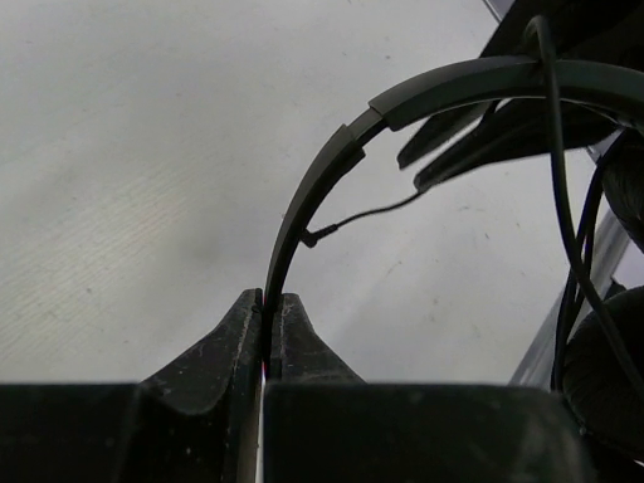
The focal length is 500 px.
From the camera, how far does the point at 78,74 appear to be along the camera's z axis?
319mm

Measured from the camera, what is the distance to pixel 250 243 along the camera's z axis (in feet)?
1.167

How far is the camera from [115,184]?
0.315 metres

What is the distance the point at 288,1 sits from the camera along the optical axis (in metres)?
0.432

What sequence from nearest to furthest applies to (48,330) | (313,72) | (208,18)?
1. (48,330)
2. (208,18)
3. (313,72)

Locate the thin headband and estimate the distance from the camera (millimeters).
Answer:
(318,188), 115 millimeters

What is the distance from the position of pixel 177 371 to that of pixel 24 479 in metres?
0.057

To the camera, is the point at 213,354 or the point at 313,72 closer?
the point at 213,354

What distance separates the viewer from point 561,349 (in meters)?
0.180

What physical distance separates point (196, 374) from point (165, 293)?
9.64 inches

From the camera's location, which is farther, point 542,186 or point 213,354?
point 542,186

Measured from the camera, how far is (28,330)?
0.882ft

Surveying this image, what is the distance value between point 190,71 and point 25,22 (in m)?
0.111

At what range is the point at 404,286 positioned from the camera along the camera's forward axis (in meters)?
0.420

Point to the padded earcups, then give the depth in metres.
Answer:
[639, 357], 0.162 metres

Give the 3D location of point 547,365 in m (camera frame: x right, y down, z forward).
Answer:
(0.218, 0.120, 0.489)

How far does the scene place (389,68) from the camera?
0.477m

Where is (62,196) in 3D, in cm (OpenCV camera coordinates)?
(-16.1, -2.8, 29.6)

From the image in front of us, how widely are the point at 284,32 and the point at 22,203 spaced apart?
25.5cm
